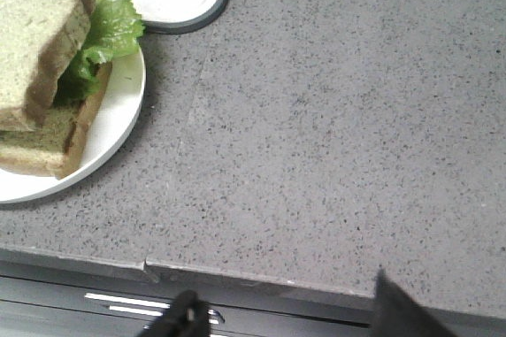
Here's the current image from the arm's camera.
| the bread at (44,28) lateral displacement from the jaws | Left by 15.4 cm. |
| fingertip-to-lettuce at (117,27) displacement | Left by 12.3 cm / up by 7.6 cm / forward by 24.2 cm. |
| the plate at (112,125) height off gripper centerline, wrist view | Up by 0.9 cm. |
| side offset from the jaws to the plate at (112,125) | Left by 12.8 cm. |
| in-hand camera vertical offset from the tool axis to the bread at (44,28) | Up by 7.4 cm. |
